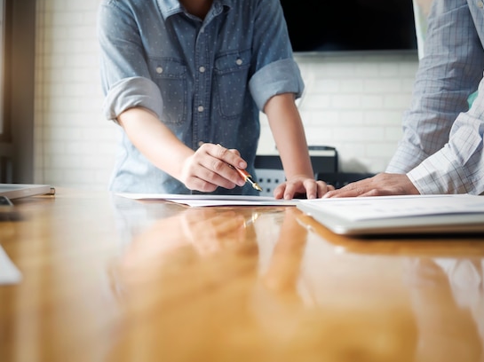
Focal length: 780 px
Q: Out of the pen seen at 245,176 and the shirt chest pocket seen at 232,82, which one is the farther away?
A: the shirt chest pocket
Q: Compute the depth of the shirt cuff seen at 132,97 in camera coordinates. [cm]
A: 167.2 cm
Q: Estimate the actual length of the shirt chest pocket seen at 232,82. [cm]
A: 16.0 cm
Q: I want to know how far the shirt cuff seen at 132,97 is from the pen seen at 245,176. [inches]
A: 15.7 in
